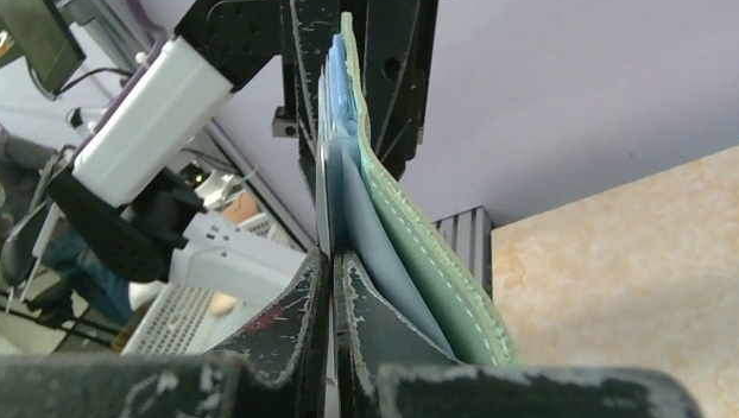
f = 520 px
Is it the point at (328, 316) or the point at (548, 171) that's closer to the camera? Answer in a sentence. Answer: Of the point at (328, 316) and the point at (548, 171), the lower depth value goes to the point at (328, 316).
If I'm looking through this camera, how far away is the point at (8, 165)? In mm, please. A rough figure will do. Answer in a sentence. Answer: The camera sees the point at (8, 165) at a depth of 2418 mm.
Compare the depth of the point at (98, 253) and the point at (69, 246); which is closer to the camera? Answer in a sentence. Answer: Comparing how far the point at (98, 253) and the point at (69, 246) are from the camera, the nearer is the point at (98, 253).
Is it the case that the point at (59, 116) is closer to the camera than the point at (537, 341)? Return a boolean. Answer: False
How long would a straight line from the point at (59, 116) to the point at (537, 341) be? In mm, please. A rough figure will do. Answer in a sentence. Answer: Measured in 3D, the distance from the point at (59, 116) to the point at (537, 341) is 3608 mm.
